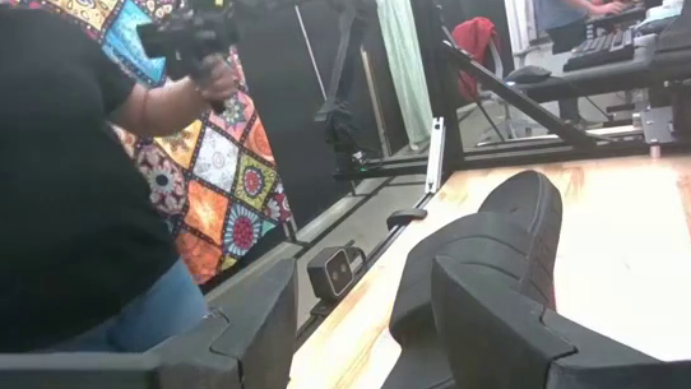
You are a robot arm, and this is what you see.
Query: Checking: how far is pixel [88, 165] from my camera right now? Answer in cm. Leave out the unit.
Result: 55.7
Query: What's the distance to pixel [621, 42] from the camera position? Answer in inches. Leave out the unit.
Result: 43.1
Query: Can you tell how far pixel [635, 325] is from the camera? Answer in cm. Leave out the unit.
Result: 33.5
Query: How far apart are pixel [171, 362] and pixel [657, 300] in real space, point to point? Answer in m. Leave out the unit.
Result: 0.431
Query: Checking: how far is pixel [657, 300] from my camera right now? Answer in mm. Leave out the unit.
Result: 357
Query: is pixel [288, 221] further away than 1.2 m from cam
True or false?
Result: true
